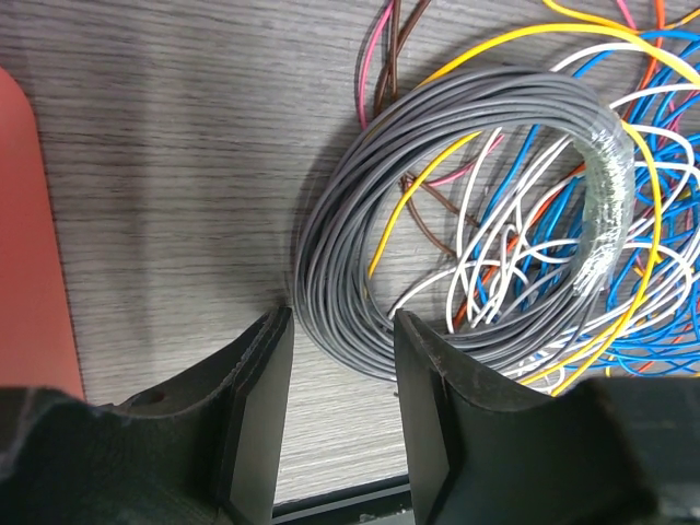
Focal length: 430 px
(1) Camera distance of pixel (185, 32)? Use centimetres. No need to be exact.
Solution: 10 cm
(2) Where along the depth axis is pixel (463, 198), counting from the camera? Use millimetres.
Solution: 144 mm
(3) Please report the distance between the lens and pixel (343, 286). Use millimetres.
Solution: 140 mm
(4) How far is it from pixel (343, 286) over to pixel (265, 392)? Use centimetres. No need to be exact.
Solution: 5 cm
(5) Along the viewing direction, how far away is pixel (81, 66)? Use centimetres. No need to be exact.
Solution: 9 cm
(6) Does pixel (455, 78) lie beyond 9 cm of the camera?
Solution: yes
